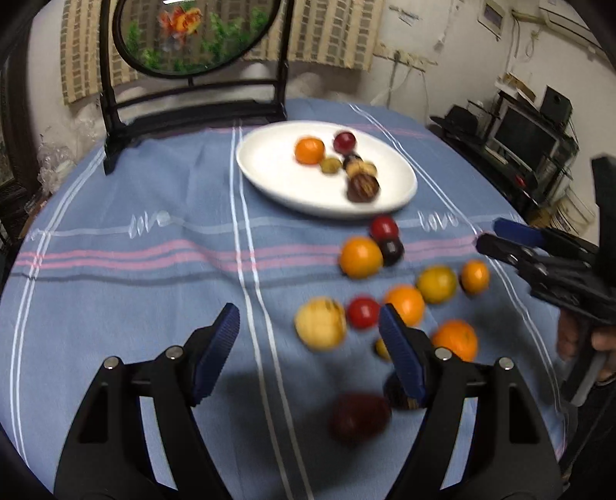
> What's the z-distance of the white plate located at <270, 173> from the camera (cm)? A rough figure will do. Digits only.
30
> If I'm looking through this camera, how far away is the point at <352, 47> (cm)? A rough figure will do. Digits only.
72
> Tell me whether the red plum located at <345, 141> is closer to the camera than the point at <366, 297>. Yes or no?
no
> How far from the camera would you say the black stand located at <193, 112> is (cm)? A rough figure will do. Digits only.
36
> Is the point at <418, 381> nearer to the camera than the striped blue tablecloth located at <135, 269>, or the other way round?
point at <418, 381>
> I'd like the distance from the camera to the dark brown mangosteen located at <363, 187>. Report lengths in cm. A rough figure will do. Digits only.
27
